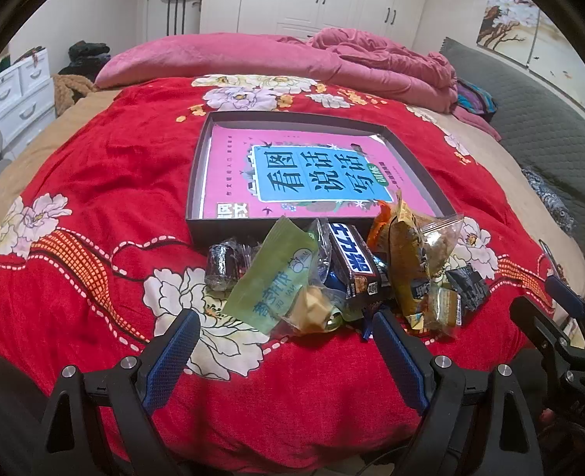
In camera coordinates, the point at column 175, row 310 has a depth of 0.150 m.
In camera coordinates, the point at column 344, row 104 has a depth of 0.434 m.
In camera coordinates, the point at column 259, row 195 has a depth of 0.251 m.
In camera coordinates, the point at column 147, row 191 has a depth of 0.235 m.
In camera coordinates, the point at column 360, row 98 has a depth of 0.537 m.
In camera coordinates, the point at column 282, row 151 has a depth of 0.314 m.
